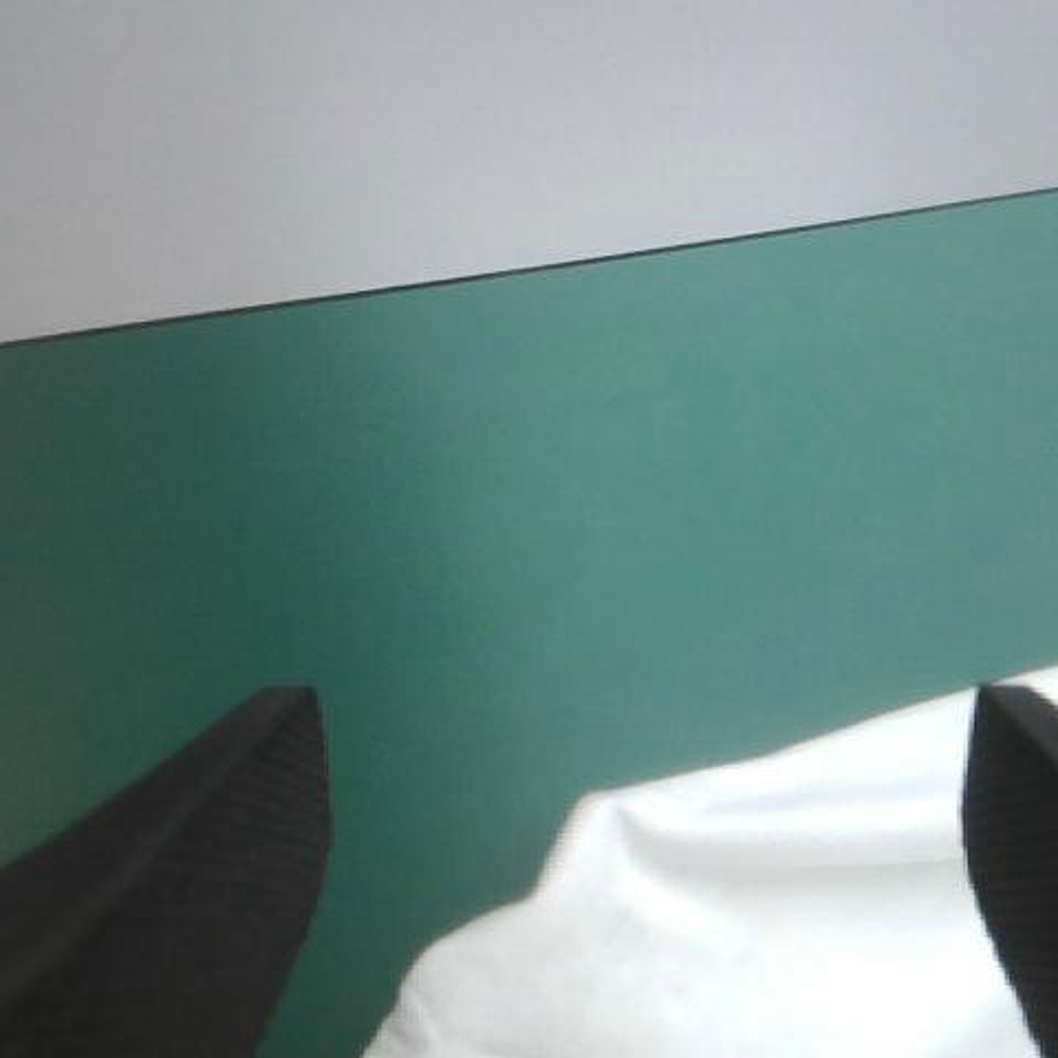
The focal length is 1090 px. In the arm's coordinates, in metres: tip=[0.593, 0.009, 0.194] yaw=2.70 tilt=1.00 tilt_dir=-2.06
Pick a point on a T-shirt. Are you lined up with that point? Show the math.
T-shirt: pixel (873, 904)
Going straight down, the gripper lands at: (618, 1005)
Error right in the picture ≈ 0.056 m
Error up in the picture ≈ 0.020 m
Picture right, in the arm's axes = (cos(yaw), sin(yaw)) = (cos(2.70), sin(2.70)) = (-0.904, 0.427)
Picture up, in the arm's axes = (-sin(yaw), cos(yaw)) = (-0.427, -0.904)
Move = error right × picture right + error up × picture up = 0.056 × (-0.904, 0.427) + 0.020 × (-0.427, -0.904) = (-0.059, 0.006) m
New position = tip + move = (0.593, 0.009) + (-0.059, 0.006) = (0.534, 0.015) m
Distance to move = √((-0.059)² + 0.006²) = 0.059 m
Lined up (within 0.02 m)? 0.059 ≥ 0.02, so no
